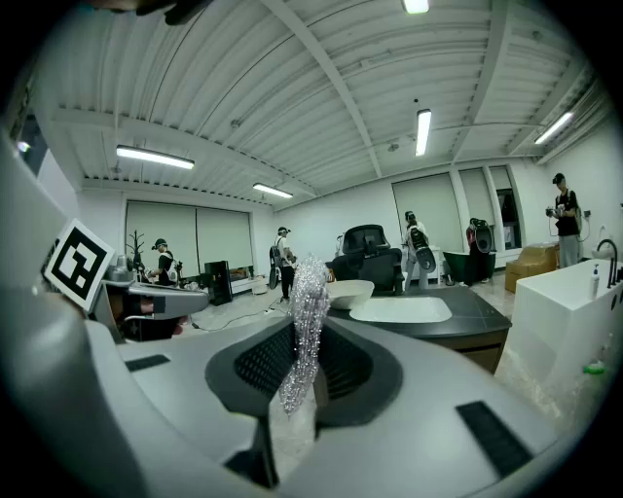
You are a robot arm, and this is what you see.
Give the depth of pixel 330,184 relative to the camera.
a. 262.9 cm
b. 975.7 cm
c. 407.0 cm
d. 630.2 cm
c
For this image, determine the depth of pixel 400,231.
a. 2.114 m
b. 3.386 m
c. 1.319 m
b
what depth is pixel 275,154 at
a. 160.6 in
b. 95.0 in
b
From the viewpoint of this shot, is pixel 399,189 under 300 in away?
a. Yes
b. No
a
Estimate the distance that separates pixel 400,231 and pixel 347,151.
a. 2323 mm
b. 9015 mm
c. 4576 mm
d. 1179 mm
a
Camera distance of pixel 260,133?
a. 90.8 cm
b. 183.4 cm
b
